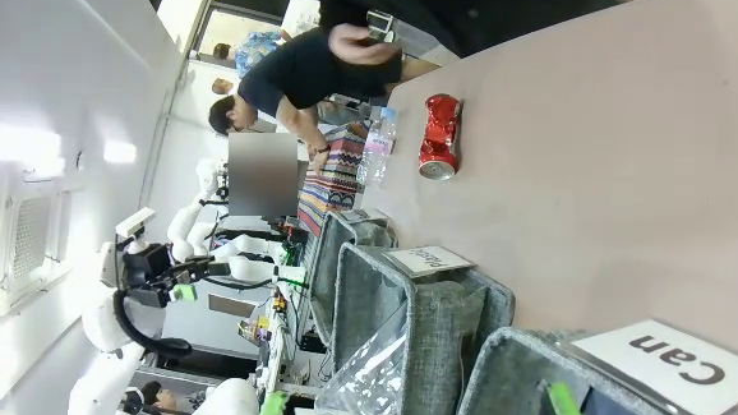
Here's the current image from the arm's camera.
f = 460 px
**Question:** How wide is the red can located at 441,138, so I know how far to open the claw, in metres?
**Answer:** 0.050 m

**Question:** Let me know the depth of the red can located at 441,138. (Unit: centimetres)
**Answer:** 63.5 cm

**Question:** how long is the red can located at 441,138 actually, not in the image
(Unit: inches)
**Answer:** 4.9 in

